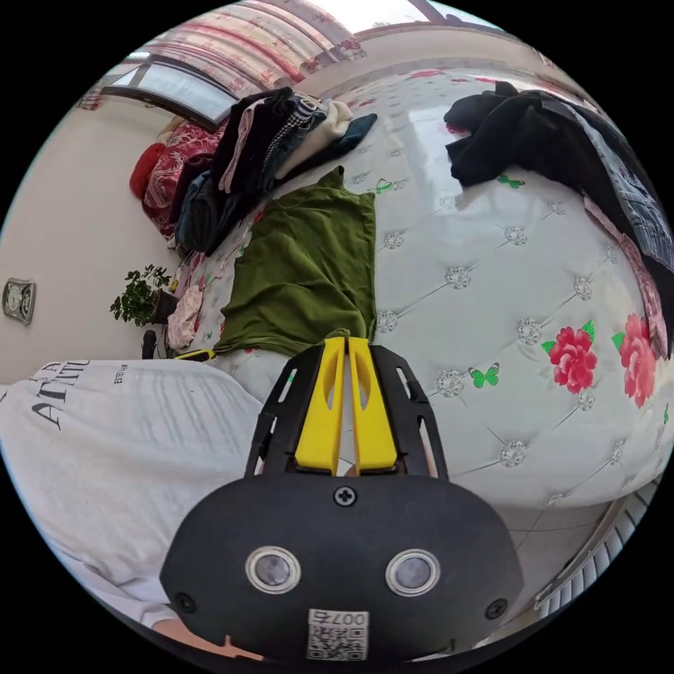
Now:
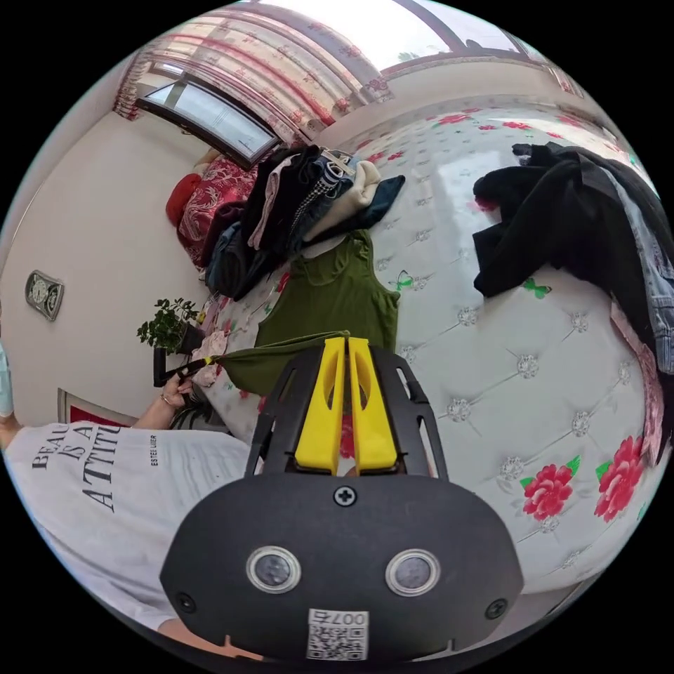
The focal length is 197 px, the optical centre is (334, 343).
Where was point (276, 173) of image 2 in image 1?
[250, 109]
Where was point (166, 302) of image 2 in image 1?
[136, 274]
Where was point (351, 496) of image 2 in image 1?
on the gripper
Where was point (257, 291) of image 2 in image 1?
[229, 239]
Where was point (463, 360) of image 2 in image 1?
[452, 235]
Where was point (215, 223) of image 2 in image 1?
[184, 174]
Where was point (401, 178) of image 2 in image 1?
[374, 116]
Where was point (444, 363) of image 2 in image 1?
[434, 240]
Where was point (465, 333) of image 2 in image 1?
[449, 215]
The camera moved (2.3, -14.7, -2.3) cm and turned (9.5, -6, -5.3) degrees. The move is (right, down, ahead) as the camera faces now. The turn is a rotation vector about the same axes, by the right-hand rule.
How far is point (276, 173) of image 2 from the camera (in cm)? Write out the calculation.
Match in image 1: (250, 109)
Lens distortion: too large to triangulate
Estimated depth ≈ 44.5 cm
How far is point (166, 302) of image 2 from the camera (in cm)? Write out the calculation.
Match in image 1: (136, 274)
Lens distortion: too large to triangulate
Estimated depth ≈ 122.0 cm
